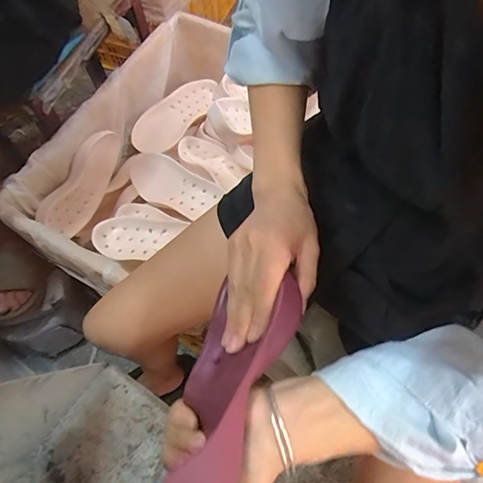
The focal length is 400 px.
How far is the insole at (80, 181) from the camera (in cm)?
88.5
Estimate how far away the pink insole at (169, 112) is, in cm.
102.0
